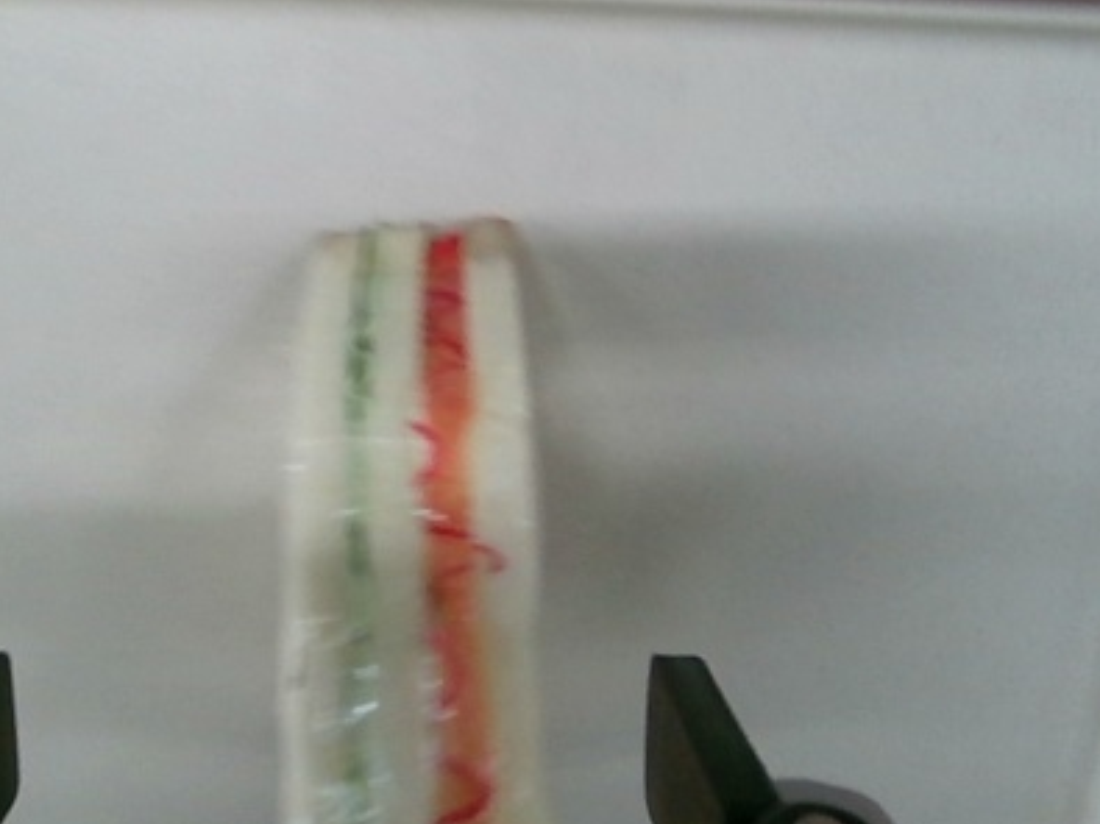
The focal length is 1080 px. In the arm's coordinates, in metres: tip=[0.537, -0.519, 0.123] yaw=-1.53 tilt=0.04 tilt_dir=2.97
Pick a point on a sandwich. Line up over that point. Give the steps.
Sandwich: at (413, 560)
Going straight down, the gripper lands at: (353, 571)
Gap right in the picture ≈ 0.011 m
Gap up in the picture ≈ 0.003 m
Picture right, in the arm's axes = (cos(yaw), sin(yaw)) = (cos(-1.53), sin(-1.53)) = (0.041, -0.999)
Picture up, in the arm's axes = (-sin(yaw), cos(yaw)) = (0.999, 0.041)
Move = gap right × picture right + gap up × picture up = 0.011 × (0.041, -0.999) + 0.003 × (0.999, 0.041) = (0.003, -0.011) m
New position = tip + move = (0.537, -0.519) + (0.003, -0.011) = (0.540, -0.530) m
Distance to move = √(0.003² + (-0.011)²) = 0.011 m
Lined up before the move (within 0.02 m)? 0.011 < 0.02, so yes
